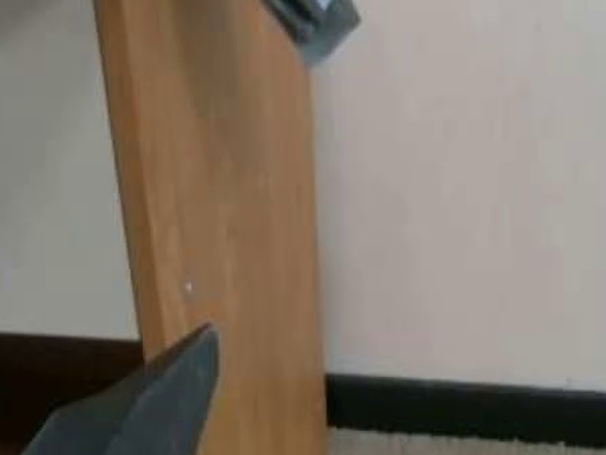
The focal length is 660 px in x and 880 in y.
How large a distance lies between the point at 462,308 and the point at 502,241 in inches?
2.78

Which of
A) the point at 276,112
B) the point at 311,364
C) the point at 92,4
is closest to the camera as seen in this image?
the point at 92,4

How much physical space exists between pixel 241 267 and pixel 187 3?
0.472 ft

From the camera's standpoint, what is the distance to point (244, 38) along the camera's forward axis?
17.99 inches

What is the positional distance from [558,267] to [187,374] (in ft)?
1.890

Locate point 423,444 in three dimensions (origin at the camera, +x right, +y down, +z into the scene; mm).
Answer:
(134, 182, 715)

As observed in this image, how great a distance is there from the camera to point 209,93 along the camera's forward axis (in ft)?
1.317

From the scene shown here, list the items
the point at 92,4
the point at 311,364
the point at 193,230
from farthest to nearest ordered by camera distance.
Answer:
1. the point at 311,364
2. the point at 193,230
3. the point at 92,4

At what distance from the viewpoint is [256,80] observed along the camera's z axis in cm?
48.1

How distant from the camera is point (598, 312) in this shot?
0.630 meters

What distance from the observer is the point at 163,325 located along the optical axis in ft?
1.153

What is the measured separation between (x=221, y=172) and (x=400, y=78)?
25.2cm

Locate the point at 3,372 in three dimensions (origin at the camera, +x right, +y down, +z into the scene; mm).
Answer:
(-310, 116, 761)

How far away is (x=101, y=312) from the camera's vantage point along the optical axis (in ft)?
1.162

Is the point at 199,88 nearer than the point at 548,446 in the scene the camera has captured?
Yes

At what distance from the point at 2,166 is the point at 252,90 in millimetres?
176

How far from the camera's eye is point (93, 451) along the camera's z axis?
0.317 feet

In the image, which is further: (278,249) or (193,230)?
(278,249)

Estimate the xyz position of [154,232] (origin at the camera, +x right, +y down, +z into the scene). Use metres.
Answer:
(-0.070, 0.002, 0.340)

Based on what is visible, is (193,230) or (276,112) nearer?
(193,230)

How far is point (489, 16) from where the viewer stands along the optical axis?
579 mm

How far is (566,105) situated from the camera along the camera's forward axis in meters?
0.582

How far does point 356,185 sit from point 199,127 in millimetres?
287
